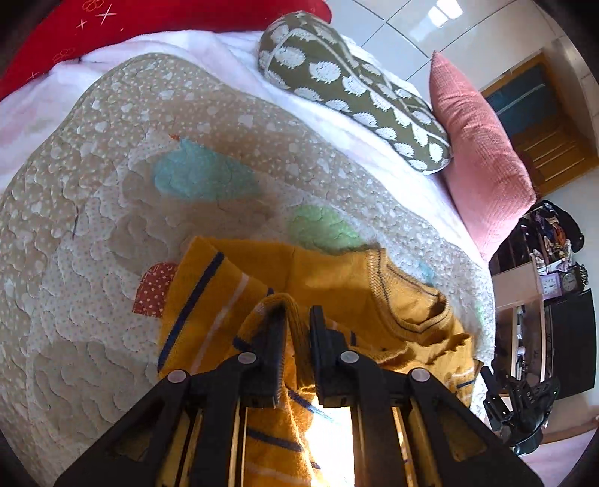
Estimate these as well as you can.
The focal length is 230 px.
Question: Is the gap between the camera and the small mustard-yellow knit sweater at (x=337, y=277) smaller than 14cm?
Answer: No.

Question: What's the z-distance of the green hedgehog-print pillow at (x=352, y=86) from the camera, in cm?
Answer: 26.4cm.

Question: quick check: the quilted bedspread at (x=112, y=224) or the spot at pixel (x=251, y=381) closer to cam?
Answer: The spot at pixel (x=251, y=381).

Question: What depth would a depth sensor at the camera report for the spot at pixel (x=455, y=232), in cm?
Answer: 42.1cm.

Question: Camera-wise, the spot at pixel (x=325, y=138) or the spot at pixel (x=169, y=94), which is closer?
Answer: The spot at pixel (x=169, y=94).

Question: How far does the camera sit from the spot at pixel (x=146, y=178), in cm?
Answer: 14.7cm.

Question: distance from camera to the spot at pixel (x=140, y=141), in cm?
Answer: 14.9cm.

